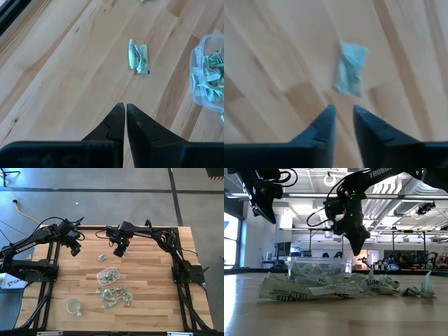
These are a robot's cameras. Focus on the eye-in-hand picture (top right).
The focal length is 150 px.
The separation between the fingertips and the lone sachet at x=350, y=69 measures 75 mm.
